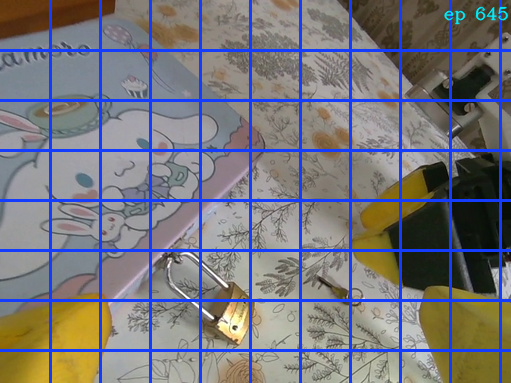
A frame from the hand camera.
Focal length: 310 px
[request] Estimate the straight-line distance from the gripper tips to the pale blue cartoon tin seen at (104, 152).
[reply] About 10.3 centimetres.
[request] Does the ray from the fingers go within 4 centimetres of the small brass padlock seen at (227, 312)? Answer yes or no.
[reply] No.
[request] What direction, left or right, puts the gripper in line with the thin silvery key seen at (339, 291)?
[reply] Right.
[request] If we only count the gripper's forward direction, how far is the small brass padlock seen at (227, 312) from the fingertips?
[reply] About 6.5 centimetres.
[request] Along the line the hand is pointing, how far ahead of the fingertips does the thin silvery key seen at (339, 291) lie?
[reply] About 12.5 centimetres.
